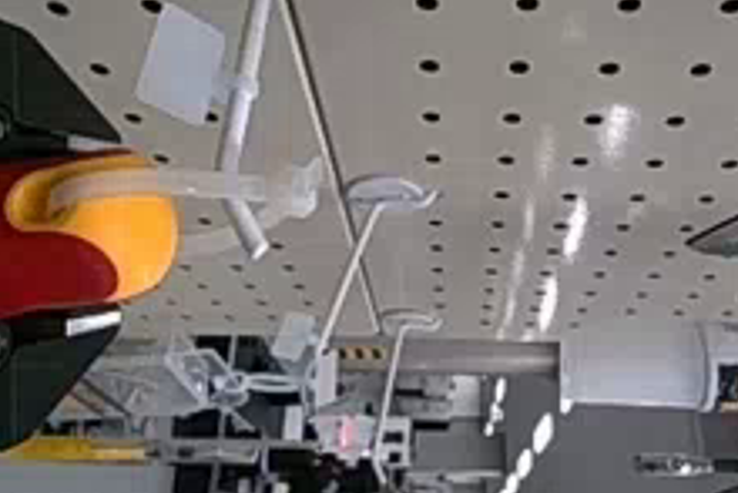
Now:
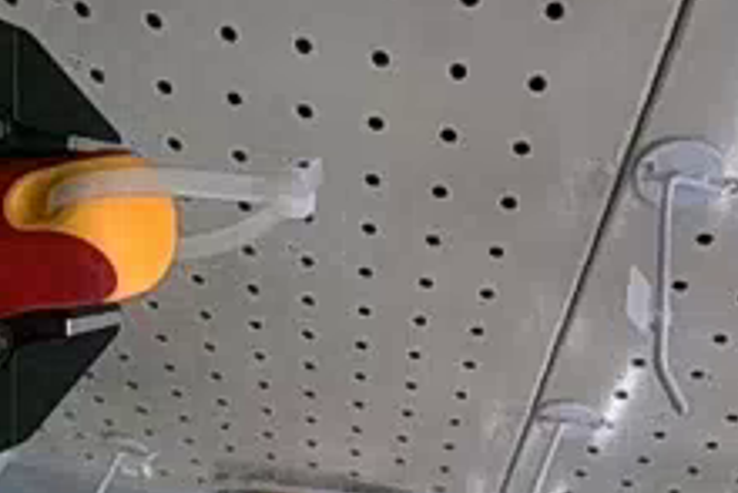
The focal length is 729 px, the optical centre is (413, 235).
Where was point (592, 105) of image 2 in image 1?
out of view
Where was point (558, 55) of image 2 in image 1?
out of view
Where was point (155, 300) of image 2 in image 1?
out of view
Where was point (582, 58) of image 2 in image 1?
out of view
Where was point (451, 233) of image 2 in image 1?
out of view
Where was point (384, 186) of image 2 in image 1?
out of view
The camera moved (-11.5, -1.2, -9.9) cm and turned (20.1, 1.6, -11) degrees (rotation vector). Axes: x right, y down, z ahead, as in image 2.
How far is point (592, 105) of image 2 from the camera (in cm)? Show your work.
In image 1: out of view, so can't triangulate
Depth ≈ 27.0 cm
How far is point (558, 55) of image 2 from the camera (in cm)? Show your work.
In image 1: out of view, so can't triangulate
Depth ≈ 25.8 cm
